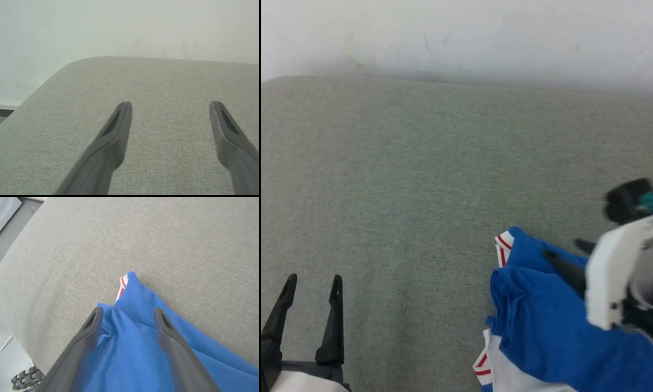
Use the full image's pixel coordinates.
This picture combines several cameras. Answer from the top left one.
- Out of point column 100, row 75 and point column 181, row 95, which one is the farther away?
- That's point column 100, row 75.
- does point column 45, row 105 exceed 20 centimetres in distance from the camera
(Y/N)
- Y.
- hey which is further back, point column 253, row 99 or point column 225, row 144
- That would be point column 253, row 99.
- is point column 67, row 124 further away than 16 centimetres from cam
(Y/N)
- Y.
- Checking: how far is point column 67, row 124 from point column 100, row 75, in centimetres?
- It comes to 14.4 centimetres.
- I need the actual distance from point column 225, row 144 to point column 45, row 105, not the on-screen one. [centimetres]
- Somewhere around 35.3 centimetres.
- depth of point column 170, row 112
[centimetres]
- 29.6 centimetres.
